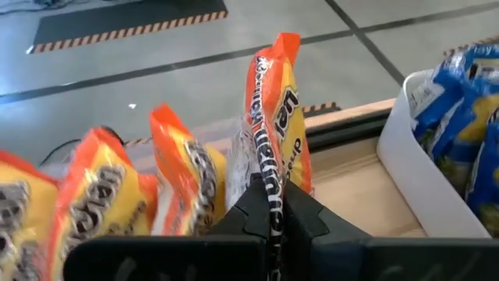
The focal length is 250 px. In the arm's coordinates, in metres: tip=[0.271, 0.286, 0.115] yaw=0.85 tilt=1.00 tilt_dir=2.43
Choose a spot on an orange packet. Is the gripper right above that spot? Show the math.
Orange packet: pixel (274, 117)
Where the gripper would land: (274, 186)
Gap right in the picture ≈ 0.000 m
Gap up in the picture ≈ 0.025 m
Picture right, in the arm's axes = (cos(yaw), sin(yaw)) = (cos(0.85), sin(0.85)) = (0.660, 0.751)
Picture up, in the arm's axes = (-sin(yaw), cos(yaw)) = (-0.751, 0.660)
Move = gap right * picture right + gap up * picture up = 0.000 * (0.660, 0.751) + 0.025 * (-0.751, 0.660) = (-0.019, 0.017) m
New position = tip + move = (0.271, 0.286) + (-0.019, 0.017) = (0.252, 0.303) m
Distance to move = sqrt((-0.019)^2 + 0.017^2) = 0.025 m
Lined up (within 0.02 m)? 0.025 >= 0.02, so no
